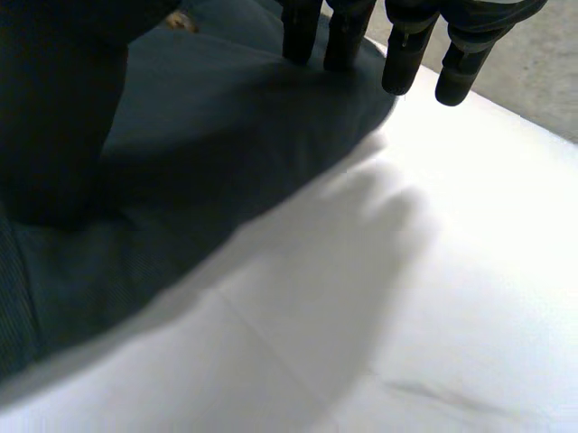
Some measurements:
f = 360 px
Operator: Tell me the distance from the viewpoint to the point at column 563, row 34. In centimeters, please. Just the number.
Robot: 44.8
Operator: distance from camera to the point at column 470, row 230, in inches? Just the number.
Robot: 8.0
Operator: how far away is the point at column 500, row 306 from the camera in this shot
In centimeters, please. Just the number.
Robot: 16.2
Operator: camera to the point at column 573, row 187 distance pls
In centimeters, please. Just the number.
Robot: 32.2
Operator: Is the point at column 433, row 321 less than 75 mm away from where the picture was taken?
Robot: no
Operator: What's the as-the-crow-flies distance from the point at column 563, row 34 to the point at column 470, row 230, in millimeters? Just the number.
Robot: 420
